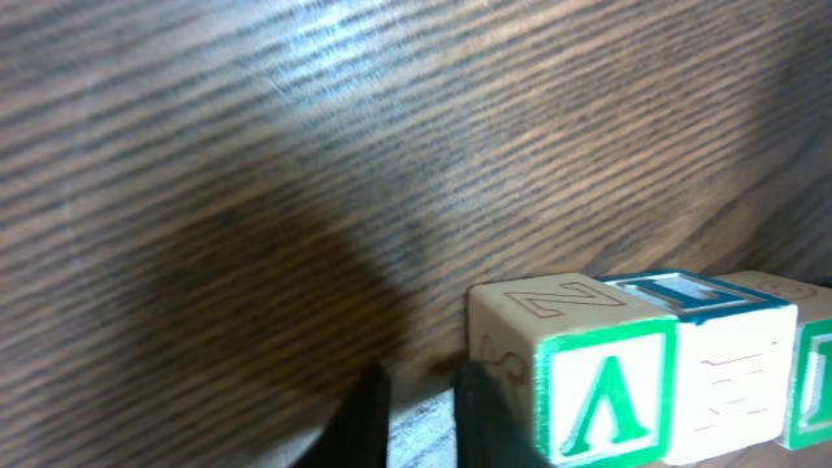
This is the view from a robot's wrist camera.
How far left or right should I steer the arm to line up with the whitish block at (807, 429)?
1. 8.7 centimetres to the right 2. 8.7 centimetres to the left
1
